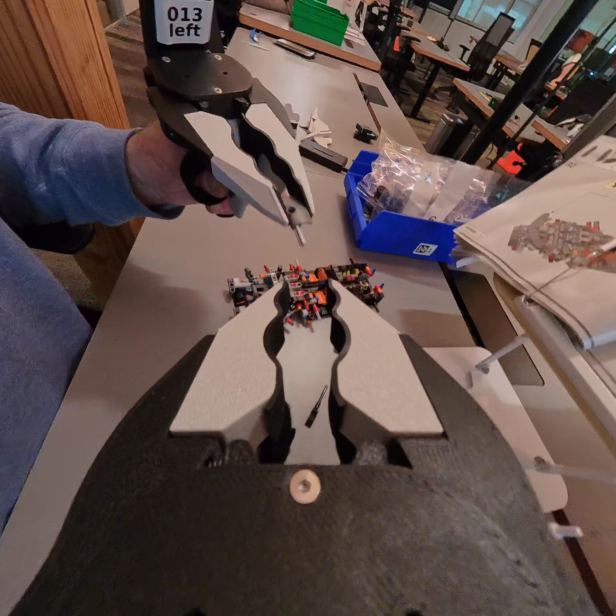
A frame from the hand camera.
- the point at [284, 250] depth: 48 cm
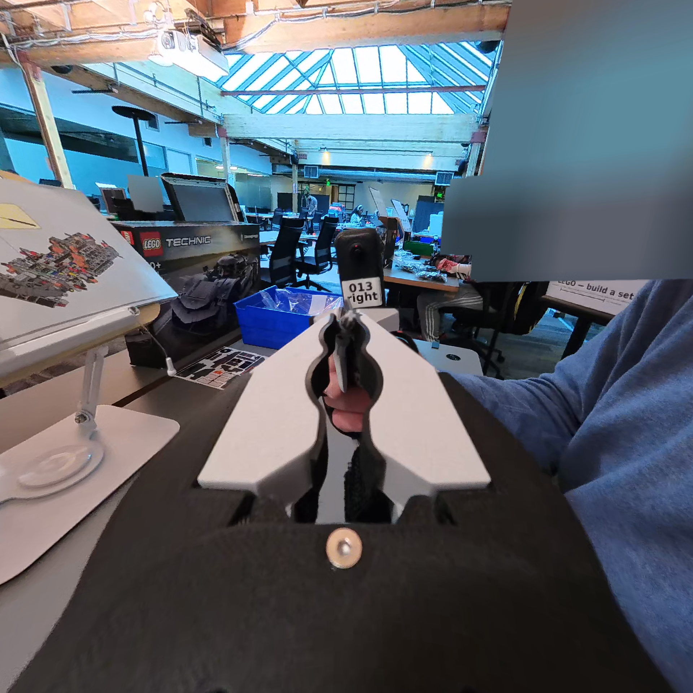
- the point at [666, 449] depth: 21 cm
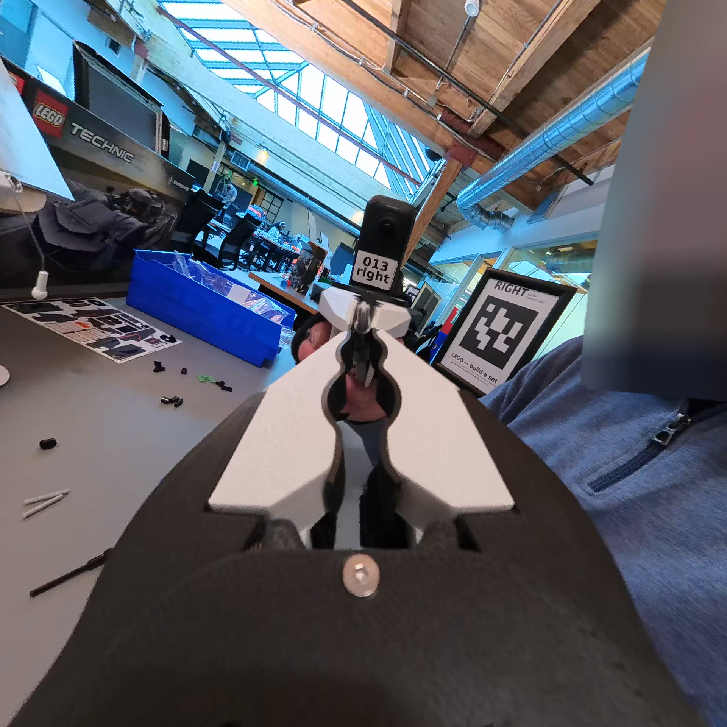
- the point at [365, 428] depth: 46 cm
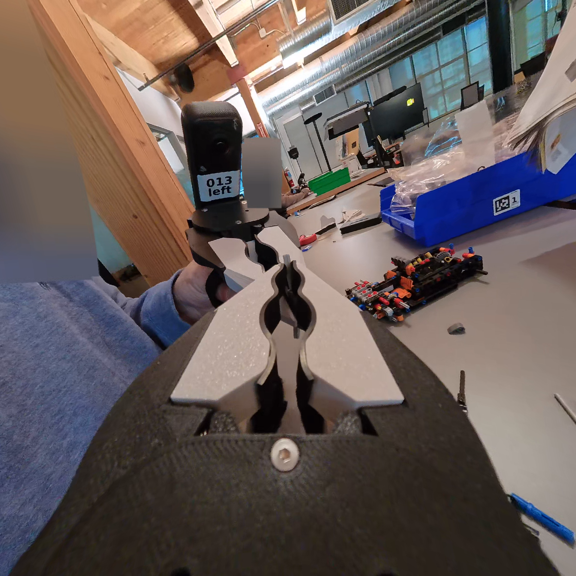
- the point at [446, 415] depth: 6 cm
